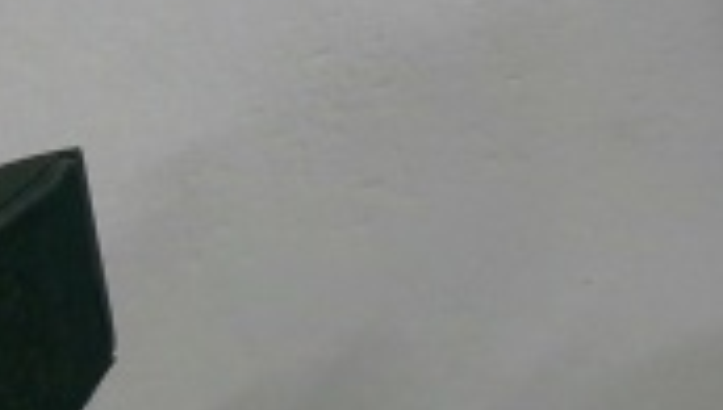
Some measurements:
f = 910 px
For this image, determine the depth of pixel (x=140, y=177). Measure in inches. It's roughly 5.6 in from the lens.
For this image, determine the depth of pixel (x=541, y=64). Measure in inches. It's roughly 5.6 in from the lens.
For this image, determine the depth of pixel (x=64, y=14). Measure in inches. It's roughly 6.4 in from the lens.
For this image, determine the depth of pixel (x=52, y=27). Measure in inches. It's roughly 6.3 in from the lens.
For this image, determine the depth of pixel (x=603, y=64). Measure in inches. It's roughly 5.5 in from the lens.
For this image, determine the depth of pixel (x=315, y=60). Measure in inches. It's roughly 5.8 in from the lens.
